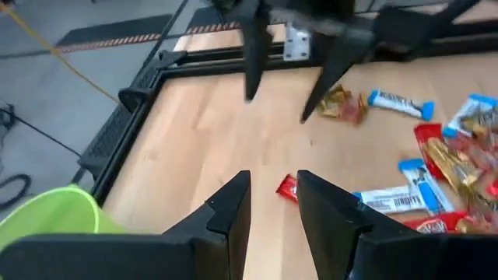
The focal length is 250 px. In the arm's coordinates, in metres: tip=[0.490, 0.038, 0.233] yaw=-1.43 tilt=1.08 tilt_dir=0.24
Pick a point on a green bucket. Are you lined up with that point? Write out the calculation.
Green bucket: at (63, 211)
Spot straight below the gripper: below the picture
Gap right in the picture ~ -0.278 m
Gap up in the picture ~ 0.084 m
Picture right, in the arm's axes = (cos(yaw), sin(yaw)) = (cos(-1.43), sin(-1.43)) = (0.140, -0.990)
Picture up, in the arm's axes = (-sin(yaw), cos(yaw)) = (0.990, 0.140)
Move = gap right * picture right + gap up * picture up = -0.278 * (0.140, -0.990) + 0.084 * (0.990, 0.140) = (0.044, 0.287) m
New position = tip + move = (0.490, 0.038) + (0.044, 0.287) = (0.534, 0.325) m
Length of the move = sqrt(0.044**2 + 0.287**2) = 0.290 m
Lined up (within 0.02 m)? 0.290 >= 0.02, so no
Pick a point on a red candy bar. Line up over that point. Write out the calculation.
Red candy bar: at (288, 187)
Spot straight below the gripper: below the picture
Gap right in the picture ~ 0.000 m
Gap up in the picture ~ 0.133 m
Picture right, in the arm's axes = (cos(yaw), sin(yaw)) = (cos(-1.43), sin(-1.43)) = (0.140, -0.990)
Picture up, in the arm's axes = (-sin(yaw), cos(yaw)) = (0.990, 0.140)
Move = gap right * picture right + gap up * picture up = 0.000 * (0.140, -0.990) + 0.133 * (0.990, 0.140) = (0.132, 0.019) m
New position = tip + move = (0.490, 0.038) + (0.132, 0.019) = (0.622, 0.057) m
Length of the move = sqrt(0.132**2 + 0.019**2) = 0.133 m
Lined up before the move (within 0.02 m)? 0.133 >= 0.02, so no
